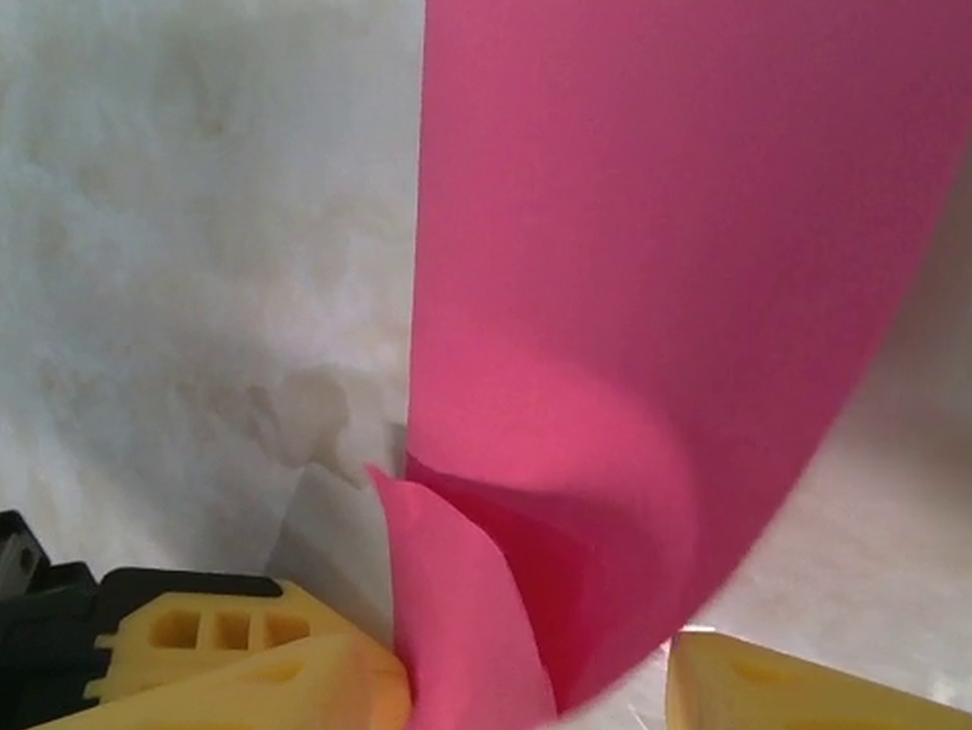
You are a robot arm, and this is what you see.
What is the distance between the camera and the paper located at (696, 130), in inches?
4.6 inches.
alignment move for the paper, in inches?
1.0 inches right, 2.1 inches up.
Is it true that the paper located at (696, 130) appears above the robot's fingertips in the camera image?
Yes.
